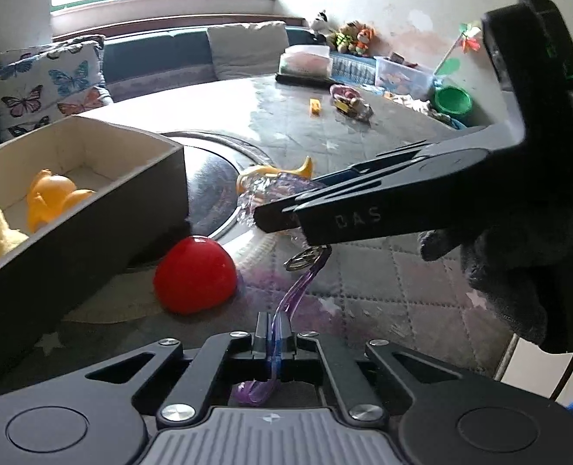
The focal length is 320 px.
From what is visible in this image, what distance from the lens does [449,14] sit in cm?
155.7

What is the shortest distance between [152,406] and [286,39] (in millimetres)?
2408

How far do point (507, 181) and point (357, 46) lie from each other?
98.95 inches

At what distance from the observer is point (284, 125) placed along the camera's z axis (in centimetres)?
47.7

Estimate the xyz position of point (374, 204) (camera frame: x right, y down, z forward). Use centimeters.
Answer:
(3.2, -1.0, 11.6)

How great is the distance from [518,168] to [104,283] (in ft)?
0.84

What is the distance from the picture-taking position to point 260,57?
1.94 metres

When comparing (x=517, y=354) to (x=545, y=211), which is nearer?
(x=545, y=211)

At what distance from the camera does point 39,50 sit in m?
1.09

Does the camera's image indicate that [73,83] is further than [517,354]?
Yes

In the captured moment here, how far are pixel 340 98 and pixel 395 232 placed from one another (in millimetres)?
516

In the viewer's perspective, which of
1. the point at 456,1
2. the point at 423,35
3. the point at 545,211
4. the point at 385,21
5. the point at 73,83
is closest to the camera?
the point at 545,211

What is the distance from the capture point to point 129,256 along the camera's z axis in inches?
8.90

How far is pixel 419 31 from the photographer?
5.825ft

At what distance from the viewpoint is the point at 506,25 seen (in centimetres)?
7.4

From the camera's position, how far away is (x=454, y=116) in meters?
1.69

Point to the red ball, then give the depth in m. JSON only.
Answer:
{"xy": [194, 275], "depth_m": 0.199}

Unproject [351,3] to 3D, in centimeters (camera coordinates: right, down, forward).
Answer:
(53.3, -182.2, 205.3)
